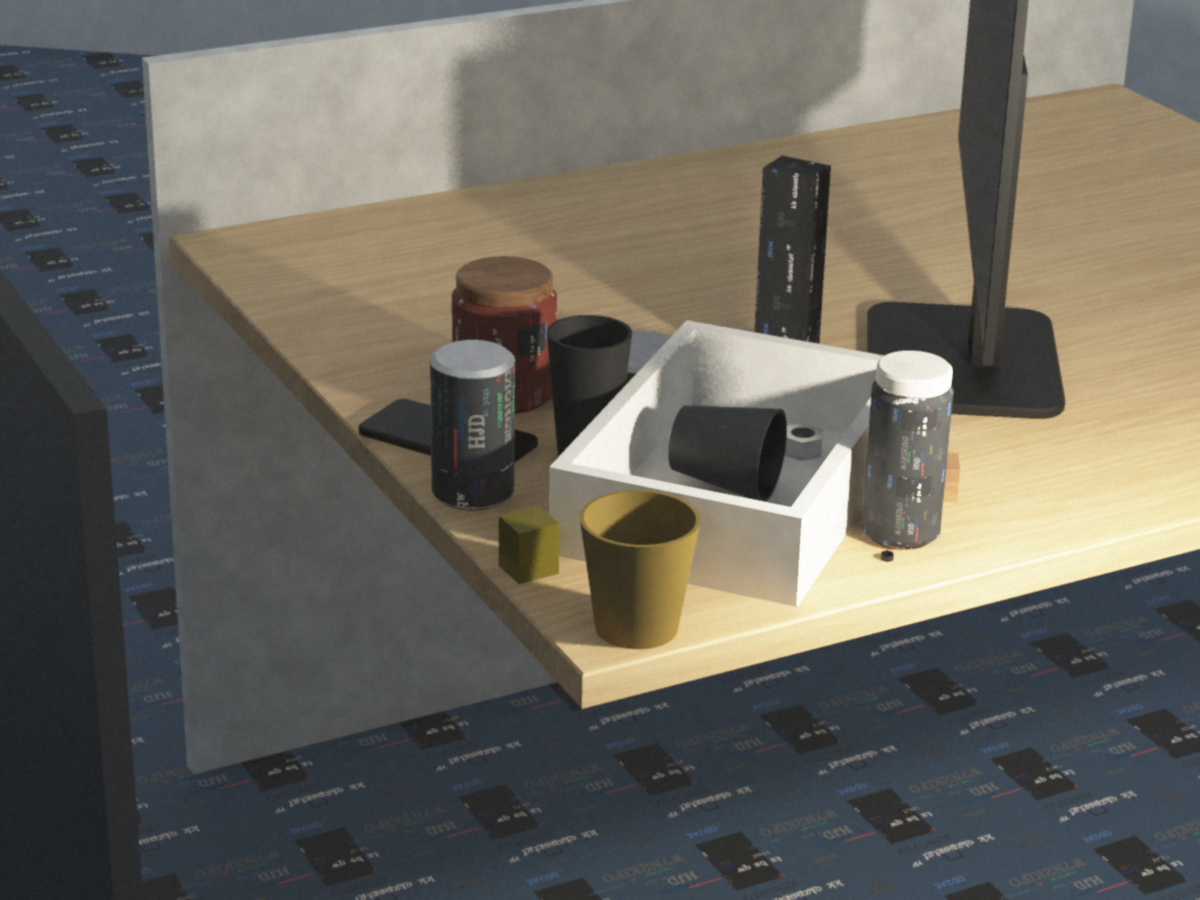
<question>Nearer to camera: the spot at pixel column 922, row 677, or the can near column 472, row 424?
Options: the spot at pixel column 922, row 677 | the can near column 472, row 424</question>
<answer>the can near column 472, row 424</answer>
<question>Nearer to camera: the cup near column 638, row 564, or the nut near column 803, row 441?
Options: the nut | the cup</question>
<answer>the cup</answer>
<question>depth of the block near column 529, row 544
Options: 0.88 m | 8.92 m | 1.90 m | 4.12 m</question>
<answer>1.90 m</answer>
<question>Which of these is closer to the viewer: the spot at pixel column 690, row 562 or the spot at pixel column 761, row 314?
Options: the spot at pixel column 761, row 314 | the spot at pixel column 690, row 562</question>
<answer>the spot at pixel column 690, row 562</answer>
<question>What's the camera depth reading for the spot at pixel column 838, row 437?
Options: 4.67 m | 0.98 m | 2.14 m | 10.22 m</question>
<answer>2.14 m</answer>
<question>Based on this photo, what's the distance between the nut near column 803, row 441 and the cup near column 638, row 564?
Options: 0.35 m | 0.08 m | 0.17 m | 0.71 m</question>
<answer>0.35 m</answer>
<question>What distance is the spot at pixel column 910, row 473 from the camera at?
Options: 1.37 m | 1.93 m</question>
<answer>1.93 m</answer>
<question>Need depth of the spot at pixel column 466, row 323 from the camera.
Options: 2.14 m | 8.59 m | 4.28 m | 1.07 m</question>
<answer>2.14 m</answer>
